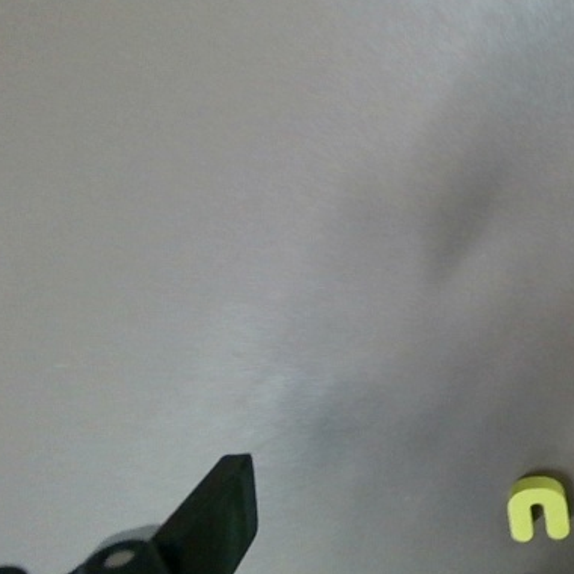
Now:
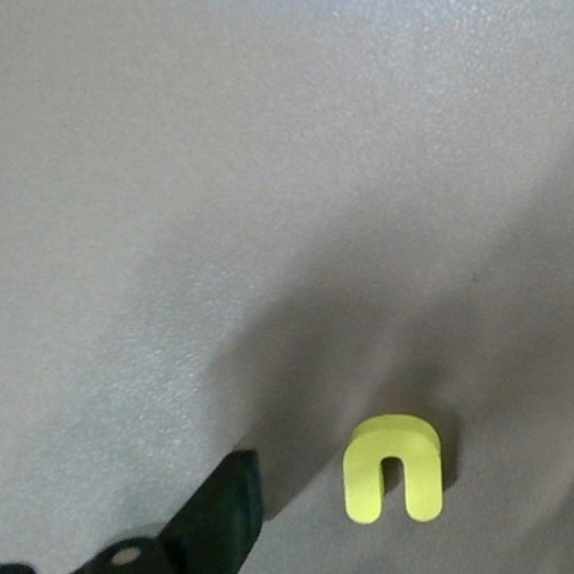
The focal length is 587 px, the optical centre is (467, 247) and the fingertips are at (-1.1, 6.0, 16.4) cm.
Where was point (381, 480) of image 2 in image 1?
[531, 517]
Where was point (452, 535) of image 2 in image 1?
out of view
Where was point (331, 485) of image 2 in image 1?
[501, 520]
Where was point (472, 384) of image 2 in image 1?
out of view
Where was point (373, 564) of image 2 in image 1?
[529, 563]
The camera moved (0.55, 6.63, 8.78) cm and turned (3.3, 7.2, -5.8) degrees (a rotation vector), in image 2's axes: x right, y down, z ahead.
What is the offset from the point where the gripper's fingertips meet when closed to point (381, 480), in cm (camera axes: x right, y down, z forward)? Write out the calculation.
In image 1: (531, 517)
Lens distortion: small
With the camera's turn undone = (531, 517) rotated by (-3.3, -7.2, 5.8) degrees = (428, 560)
Disparity in y = 560 - 480 = 80 px
Pixels from centre = 560 - 247 = 313 px
Depth = (focal length * move down - pixels from centre * move ahead) / disparity = (587 * 6.63 - 313 * 8.78) / 80 = (3891.81 - 2748.14) / 80 = 1143.67 / 80 = 14.3 cm
Right of the camera = (x - centre x) * depth / focal length = (381 - 467) * 14.3 / 587 = -2.1 cm
Down from the camera = (y - centre y) * depth / focal length = (480 - 247) * 14.3 / 587 = 5.7 cm
Offset = (right, down, depth) - fingertips = (-2.1, 5.7, 14.3) - (-1.1, 6.0, 16.4) = (-1.0, -0.3, -2.1) cm
Would the fingertips close on that exact spot? yes
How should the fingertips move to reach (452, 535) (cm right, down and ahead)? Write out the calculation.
In image 1: out of view, so can't triangulate
Estimated depth ≈ 15.1 cm
Right of the camera = (x - centre x) * depth / focal length = (452 - 467) * 15.1 / 587 = -0.4 cm
Down from the camera = (y - centre y) * depth / focal length = (535 - 247) * 15.1 / 587 = 7.4 cm
Offset = (right, down, depth) - fingertips = (-0.4, 7.4, 15.1) - (-1.1, 6.0, 16.4) = (0.7, 1.4, -1.3) cm
Would the fingertips close on that exact spot? maybe
